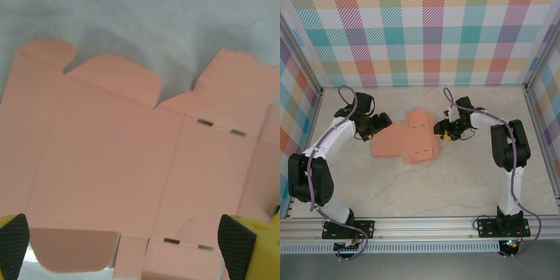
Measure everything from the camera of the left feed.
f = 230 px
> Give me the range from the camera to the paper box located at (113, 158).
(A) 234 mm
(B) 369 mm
A
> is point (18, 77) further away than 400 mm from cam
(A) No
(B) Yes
A
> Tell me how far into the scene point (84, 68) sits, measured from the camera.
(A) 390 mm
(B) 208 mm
B
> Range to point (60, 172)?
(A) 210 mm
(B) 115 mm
A
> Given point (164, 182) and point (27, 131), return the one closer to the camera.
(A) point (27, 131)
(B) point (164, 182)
A
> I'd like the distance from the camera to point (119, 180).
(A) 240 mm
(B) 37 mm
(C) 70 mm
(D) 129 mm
A
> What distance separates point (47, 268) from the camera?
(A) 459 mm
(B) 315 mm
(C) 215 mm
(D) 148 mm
C
